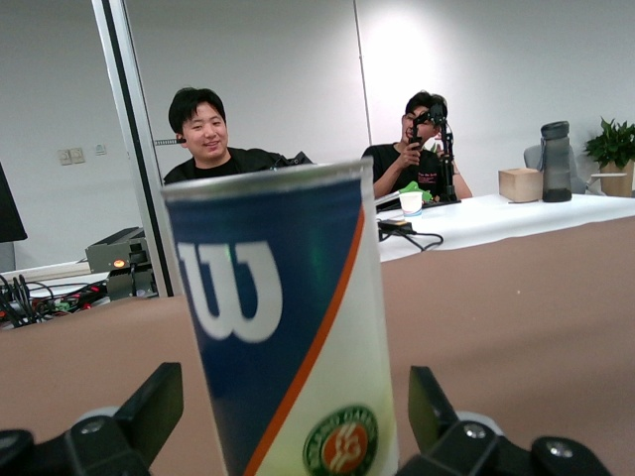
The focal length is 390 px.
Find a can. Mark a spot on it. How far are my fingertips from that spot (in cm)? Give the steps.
Where the fingertips would meet: at (296, 387), depth ~ 16.4 cm
Can: at (276, 248), depth ~ 10.9 cm
Forward = object depth - fingertip depth = 10.9 - 16.4 = -5.5 cm
Right of the fingertips ~ -0.2 cm
Down from the fingertips ~ -6.0 cm
Total distance = sqrt(forward**2 + right**2 + down**2) = sqrt((-5.5)**2 + (-0.2)**2 + (-6.0)**2) = 8.1 cm
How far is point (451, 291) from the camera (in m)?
0.561
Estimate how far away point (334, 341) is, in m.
0.120
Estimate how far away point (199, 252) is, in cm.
11.4
